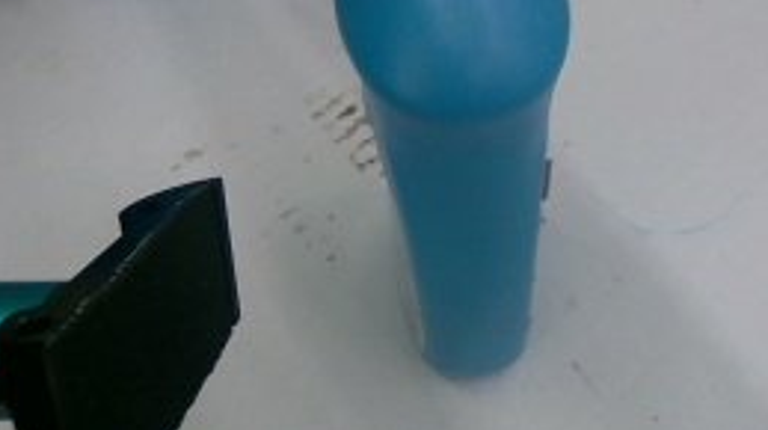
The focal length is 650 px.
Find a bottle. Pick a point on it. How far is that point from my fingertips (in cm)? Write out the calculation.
Where the fingertips would meet: pixel (506, 200), depth ≈ 11.2 cm
Bottle: pixel (461, 105), depth ≈ 12.9 cm
Forward = object depth - fingertip depth = 12.9 - 11.2 = 1.7 cm
Right of the fingertips ≈ -0.8 cm
Down from the fingertips ≈ -1.8 cm
Straight-line distance = sqrt(forward^2 + right^2 + down^2) = sqrt(1.7^2 + (-0.8)^2 + (-1.8)^2) = 2.6 cm
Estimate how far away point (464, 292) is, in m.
0.191
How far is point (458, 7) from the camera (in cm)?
12.1
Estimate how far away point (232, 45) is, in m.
0.375
